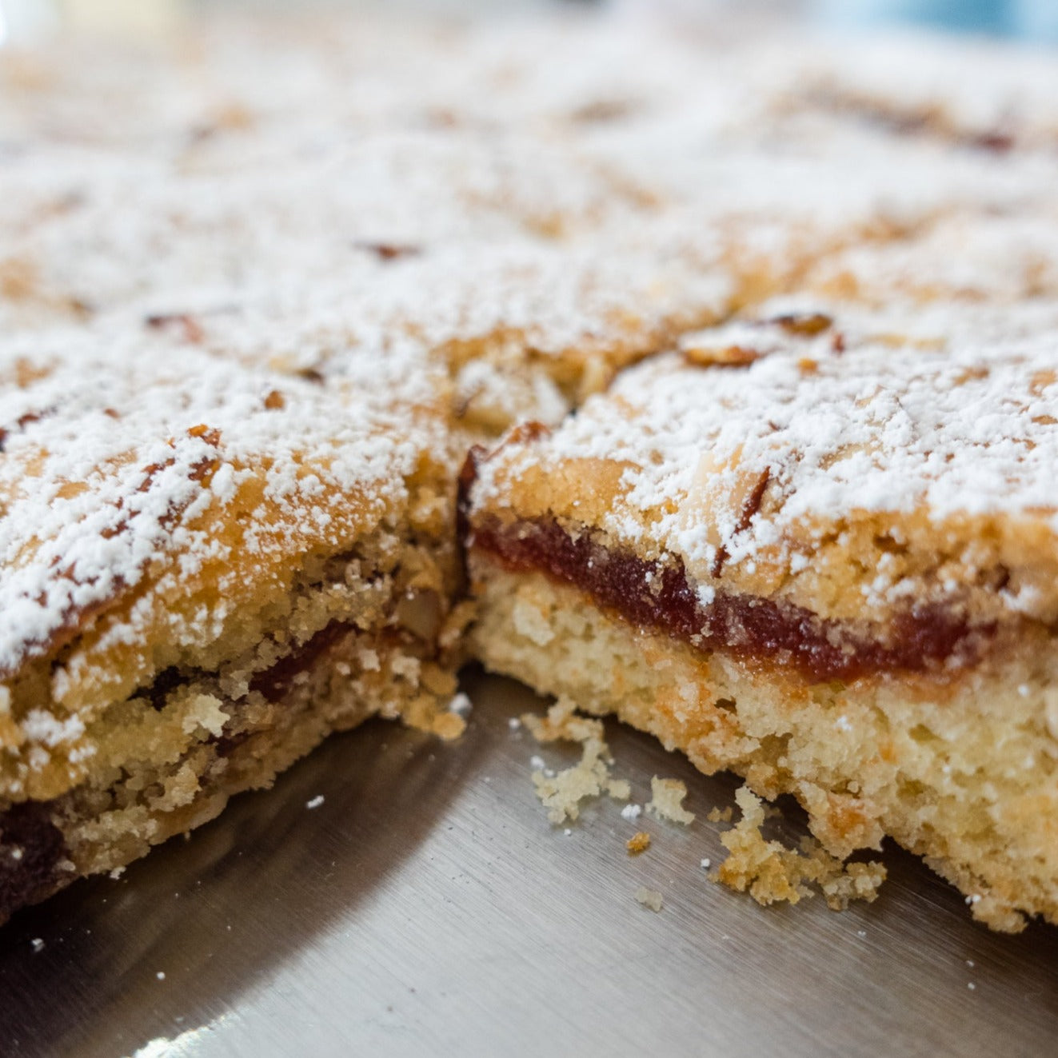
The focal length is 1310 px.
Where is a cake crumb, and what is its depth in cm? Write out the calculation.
Position in the image: (789, 864)
Edge pixels: (721, 841), (876, 894)
Span in pixels = sqrt((876 - 721)**2 + (894 - 841)**2) = 164 px
True span ~ 1.4 cm
Distance = focal length * true span / span in pixels = 1310 * 1.4 / 164 = 11.2 cm
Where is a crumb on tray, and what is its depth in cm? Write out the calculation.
Position in the image: (580, 772)
Edge pixels: (560, 698), (579, 814)
Span in pixels = sqrt((579 - 560)**2 + (814 - 698)**2) = 118 px
True span ~ 1.1 cm
Distance = focal length * true span / span in pixels = 1310 * 1.1 / 118 = 12.2 cm
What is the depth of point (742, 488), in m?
0.11
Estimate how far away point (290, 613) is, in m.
0.12
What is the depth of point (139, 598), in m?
0.11
